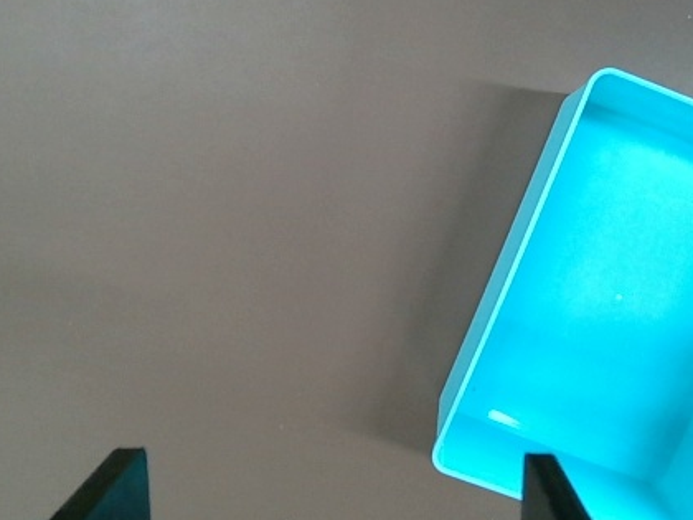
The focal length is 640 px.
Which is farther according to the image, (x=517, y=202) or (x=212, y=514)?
(x=212, y=514)

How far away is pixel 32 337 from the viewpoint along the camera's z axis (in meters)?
0.610

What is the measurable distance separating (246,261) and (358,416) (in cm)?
17.6

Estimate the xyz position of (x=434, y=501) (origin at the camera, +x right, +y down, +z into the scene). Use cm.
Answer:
(8.4, 22.7, 60.7)

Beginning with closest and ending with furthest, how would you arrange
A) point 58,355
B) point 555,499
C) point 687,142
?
point 555,499
point 687,142
point 58,355

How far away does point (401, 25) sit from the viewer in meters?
0.530

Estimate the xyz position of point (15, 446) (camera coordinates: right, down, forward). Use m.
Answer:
(-0.316, 0.178, 0.633)

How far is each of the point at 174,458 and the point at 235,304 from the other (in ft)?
0.536

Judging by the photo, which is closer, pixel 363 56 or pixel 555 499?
pixel 555 499

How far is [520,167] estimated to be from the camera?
54.3 cm

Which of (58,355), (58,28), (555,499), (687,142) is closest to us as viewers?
(555,499)

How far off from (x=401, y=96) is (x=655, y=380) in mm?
342

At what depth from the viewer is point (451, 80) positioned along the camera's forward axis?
534 mm

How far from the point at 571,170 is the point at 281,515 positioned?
0.419 m

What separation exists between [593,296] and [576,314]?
22 mm

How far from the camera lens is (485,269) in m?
0.561

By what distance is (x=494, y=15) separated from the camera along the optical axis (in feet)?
1.711

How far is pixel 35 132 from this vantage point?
574 millimetres

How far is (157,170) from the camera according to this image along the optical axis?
1.873 feet

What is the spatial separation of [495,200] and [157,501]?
0.428 m

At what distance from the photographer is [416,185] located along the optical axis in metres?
0.553

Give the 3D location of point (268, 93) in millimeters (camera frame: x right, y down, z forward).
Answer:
(-67, -144, 550)

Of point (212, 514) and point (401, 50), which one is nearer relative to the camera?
point (401, 50)
